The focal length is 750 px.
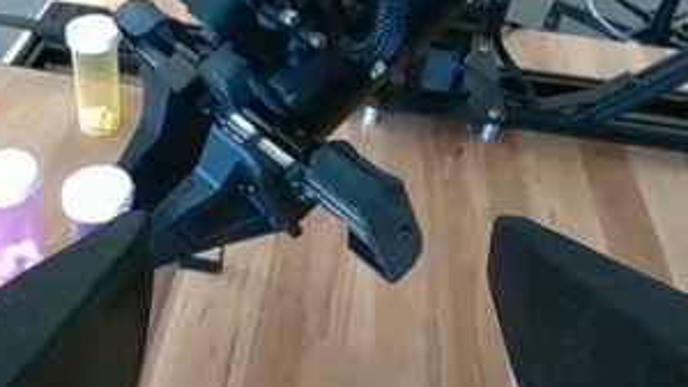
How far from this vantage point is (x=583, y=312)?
86mm

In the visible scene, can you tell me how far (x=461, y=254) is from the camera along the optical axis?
570 mm

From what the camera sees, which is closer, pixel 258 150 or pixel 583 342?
pixel 583 342

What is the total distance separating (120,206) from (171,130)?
0.05 m

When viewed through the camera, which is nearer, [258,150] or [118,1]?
[258,150]

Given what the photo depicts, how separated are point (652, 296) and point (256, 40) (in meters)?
0.23

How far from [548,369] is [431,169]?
1.790 ft

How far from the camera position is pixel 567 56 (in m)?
0.79

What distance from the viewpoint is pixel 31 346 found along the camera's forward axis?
6.5cm

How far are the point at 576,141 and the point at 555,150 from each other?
29 mm

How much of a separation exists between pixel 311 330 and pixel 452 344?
0.09 m

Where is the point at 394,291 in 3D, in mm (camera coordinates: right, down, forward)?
(33, 67, 535)

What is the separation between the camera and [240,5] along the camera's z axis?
280 millimetres

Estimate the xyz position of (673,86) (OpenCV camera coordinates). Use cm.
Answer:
(27.5, -9.2, 65.0)

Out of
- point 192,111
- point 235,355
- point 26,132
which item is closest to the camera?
point 192,111

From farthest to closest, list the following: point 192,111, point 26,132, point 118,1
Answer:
1. point 118,1
2. point 26,132
3. point 192,111

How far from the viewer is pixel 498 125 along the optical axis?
67.1 cm

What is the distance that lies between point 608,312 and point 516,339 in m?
0.02

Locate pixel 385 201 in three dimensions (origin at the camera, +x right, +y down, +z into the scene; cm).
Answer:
(1.6, 0.3, 30.4)

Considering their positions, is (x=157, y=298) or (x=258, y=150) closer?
(x=258, y=150)

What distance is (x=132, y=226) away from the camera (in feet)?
0.32

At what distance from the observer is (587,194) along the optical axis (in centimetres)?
63.8

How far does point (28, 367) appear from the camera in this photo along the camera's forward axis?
0.06 metres
